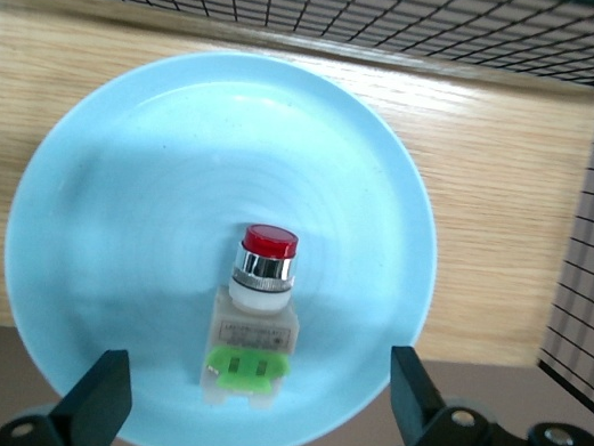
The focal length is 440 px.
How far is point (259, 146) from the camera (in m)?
0.20
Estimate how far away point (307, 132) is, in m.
0.20
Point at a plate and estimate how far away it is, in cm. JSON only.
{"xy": [197, 146], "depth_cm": 19.6}
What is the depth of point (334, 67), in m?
0.20
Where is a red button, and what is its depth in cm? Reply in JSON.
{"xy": [270, 242], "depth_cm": 18.6}
